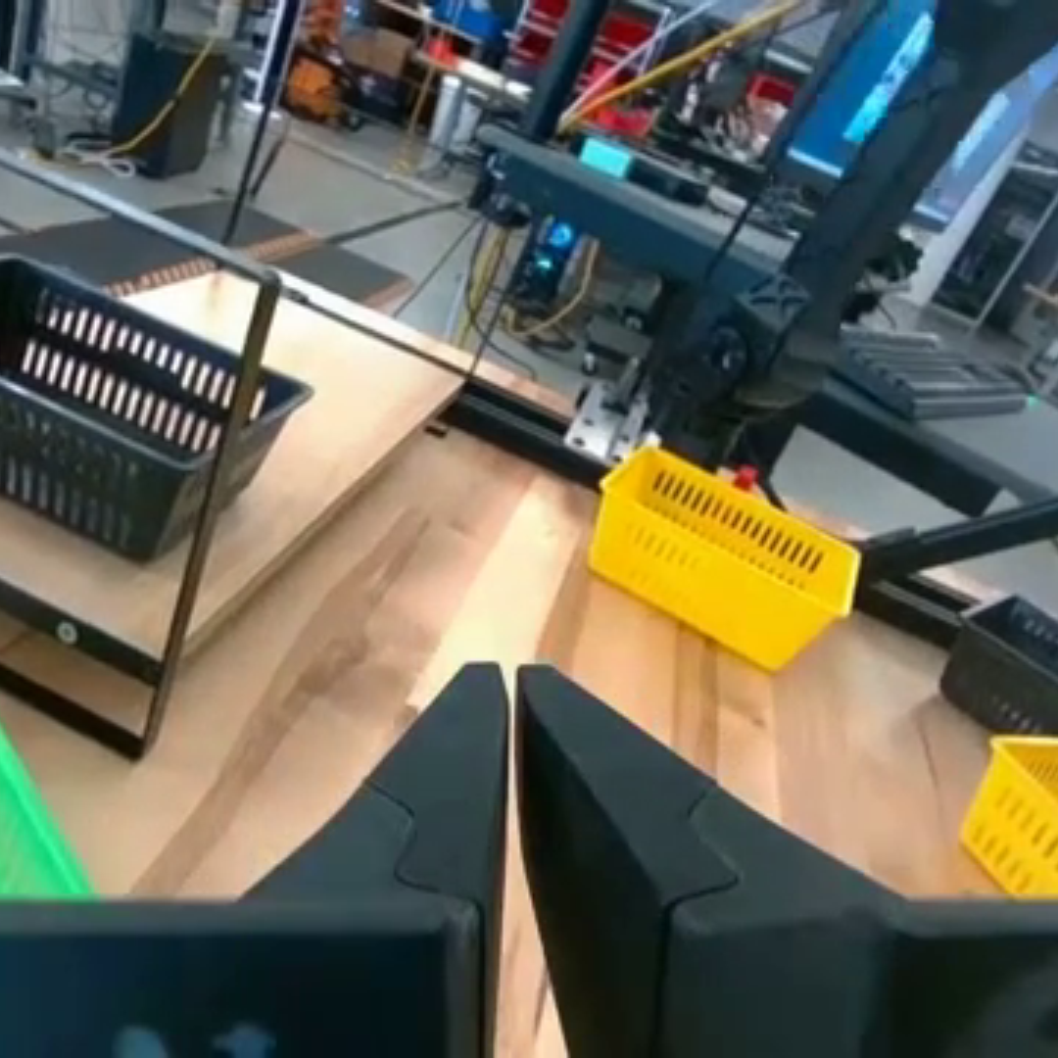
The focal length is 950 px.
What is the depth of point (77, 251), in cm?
328.1
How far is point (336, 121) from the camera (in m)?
4.64
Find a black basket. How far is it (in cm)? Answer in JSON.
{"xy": [1035, 680], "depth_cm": 55.9}
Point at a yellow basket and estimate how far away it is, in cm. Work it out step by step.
Location: (700, 548)
Opposite edges: (604, 501), (831, 619)
Span in the image = sqrt((831 - 604)^2 + (619 - 501)^2) = 256 px
Physical span: about 13.8 cm
Depth = focal length * physical span / span in the image = 950 * 13.8 / 256 = 51.2 cm
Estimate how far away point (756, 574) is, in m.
0.52
